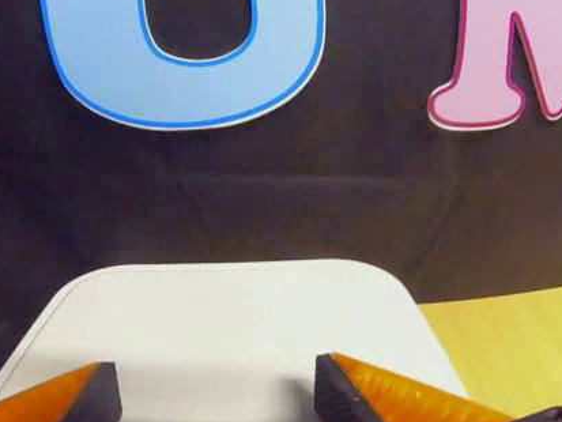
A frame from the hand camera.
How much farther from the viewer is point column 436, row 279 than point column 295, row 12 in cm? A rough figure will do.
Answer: 23 cm
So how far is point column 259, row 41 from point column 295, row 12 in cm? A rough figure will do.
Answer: 5 cm
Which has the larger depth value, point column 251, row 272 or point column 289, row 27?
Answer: point column 289, row 27
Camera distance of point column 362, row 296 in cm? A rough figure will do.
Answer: 25 cm
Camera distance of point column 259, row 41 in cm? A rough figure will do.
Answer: 38 cm
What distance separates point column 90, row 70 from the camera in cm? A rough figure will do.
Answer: 38 cm
